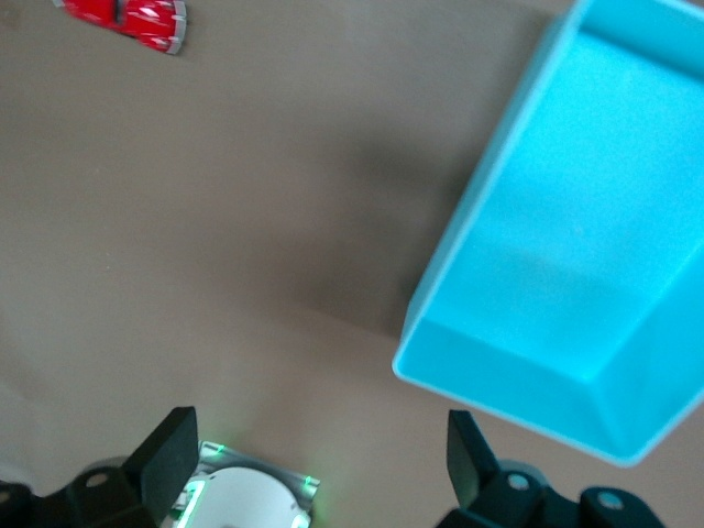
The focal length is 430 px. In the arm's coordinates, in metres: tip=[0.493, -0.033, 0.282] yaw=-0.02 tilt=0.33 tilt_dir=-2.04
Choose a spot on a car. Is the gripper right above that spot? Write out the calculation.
Car: at (155, 22)
Going straight down, the gripper lands at: (382, 212)
Error right in the picture ≈ -0.190 m
Error up in the picture ≈ 0.167 m
Picture right, in the arm's axes = (cos(yaw), sin(yaw)) = (cos(-0.02), sin(-0.02)) = (1.000, -0.020)
Picture up, in the arm's axes = (-sin(yaw), cos(yaw)) = (0.020, 1.000)
Move = error right × picture right + error up × picture up = -0.190 × (1.000, -0.020) + 0.167 × (0.020, 1.000) = (-0.187, 0.171) m
New position = tip + move = (0.493, -0.033) + (-0.187, 0.171) = (0.306, 0.138) m
Distance to move = √((-0.187)² + 0.171²) = 0.253 m
Lined up (within 0.02 m)? 0.253 ≥ 0.02, so no
